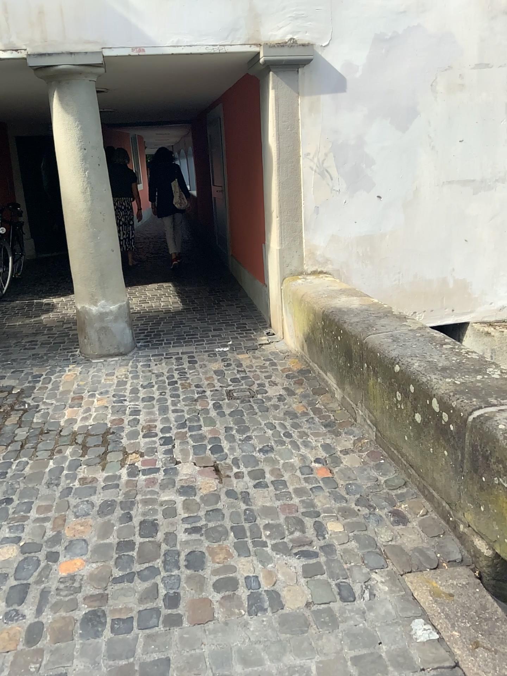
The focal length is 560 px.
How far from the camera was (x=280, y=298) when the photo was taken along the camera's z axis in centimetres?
465

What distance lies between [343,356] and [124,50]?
8.67 feet

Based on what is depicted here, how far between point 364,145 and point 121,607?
375cm

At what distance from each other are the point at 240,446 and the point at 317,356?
104cm

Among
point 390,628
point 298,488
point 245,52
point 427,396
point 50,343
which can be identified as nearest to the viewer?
point 390,628

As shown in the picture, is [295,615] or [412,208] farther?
[412,208]

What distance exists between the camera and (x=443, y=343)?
113 inches

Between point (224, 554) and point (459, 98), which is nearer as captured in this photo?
point (224, 554)

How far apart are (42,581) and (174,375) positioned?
6.91ft

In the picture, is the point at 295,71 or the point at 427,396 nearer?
the point at 427,396

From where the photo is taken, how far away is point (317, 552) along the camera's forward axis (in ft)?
7.47

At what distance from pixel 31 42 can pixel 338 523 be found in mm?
3669

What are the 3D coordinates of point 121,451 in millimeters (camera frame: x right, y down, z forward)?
(-721, 667, 3098)

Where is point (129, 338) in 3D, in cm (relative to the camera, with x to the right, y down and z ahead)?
(-104, 6, 476)

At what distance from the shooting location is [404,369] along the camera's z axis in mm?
2639

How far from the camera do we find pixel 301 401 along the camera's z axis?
3658 mm

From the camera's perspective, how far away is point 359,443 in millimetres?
3113

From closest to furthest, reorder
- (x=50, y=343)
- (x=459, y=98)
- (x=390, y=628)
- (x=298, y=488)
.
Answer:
(x=390, y=628) < (x=298, y=488) < (x=459, y=98) < (x=50, y=343)

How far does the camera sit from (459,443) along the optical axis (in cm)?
220

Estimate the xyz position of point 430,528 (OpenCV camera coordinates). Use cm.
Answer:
(76, 84, 240)

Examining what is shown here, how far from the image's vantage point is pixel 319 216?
15.0 ft

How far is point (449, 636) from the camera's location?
1888 mm

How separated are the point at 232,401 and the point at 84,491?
1224 mm
